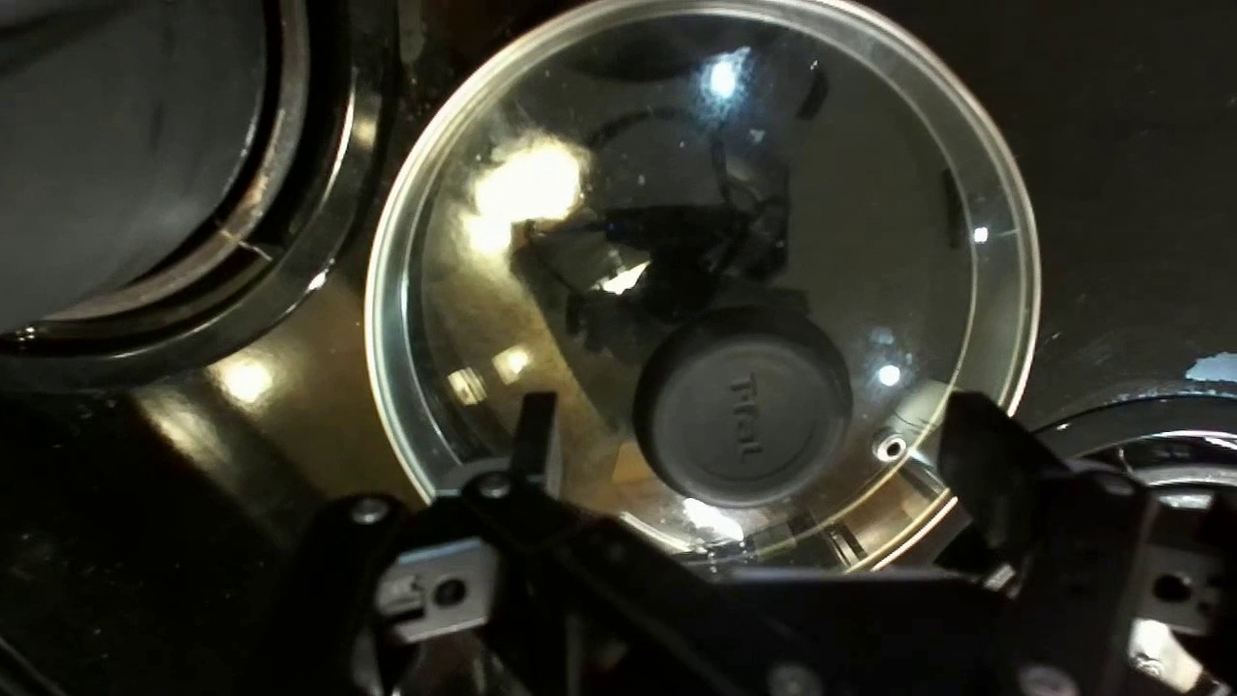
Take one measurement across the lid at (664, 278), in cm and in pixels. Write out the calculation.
Actual size ~ 20.0 cm
Opposite edges: (370, 270), (1038, 289)
Apparent size = sqrt((1038 - 370)**2 + (289 - 270)**2) = 668 px
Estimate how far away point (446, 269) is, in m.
0.242
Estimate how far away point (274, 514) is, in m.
0.267
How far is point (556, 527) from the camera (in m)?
0.099
